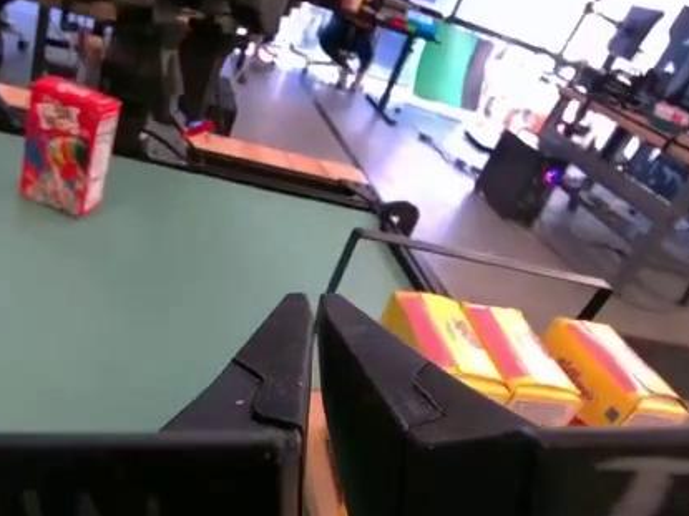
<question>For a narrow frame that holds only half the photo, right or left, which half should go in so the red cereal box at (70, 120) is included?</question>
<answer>Left.</answer>
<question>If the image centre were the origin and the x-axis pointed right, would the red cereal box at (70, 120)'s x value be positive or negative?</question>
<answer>Negative.</answer>
